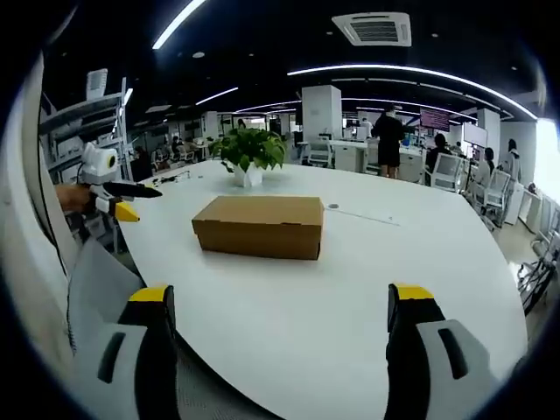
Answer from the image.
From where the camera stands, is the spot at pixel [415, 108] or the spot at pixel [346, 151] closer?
the spot at pixel [346, 151]
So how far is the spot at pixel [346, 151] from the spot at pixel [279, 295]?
3157mm
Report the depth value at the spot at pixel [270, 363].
186mm
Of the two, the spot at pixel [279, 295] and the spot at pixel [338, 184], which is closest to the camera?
the spot at pixel [279, 295]
